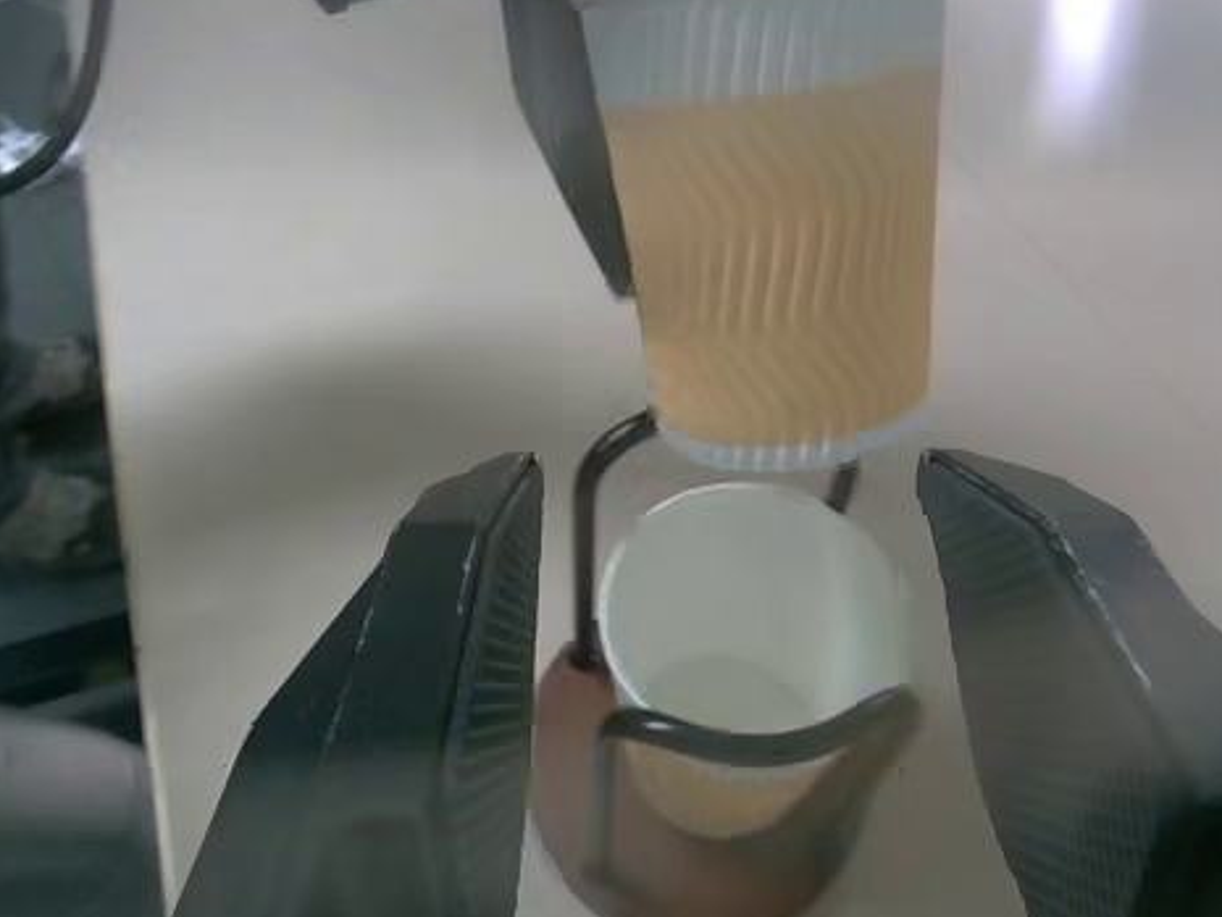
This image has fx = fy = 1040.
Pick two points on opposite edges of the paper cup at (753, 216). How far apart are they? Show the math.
Physical size ≈ 5.7 cm
Endpoints: (626, 229), (935, 198)
Size in pixels = √((935 − 626)² + (229 − 198)²) = 311 px
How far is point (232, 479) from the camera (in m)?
0.378
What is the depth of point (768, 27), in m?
0.165
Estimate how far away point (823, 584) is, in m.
0.275
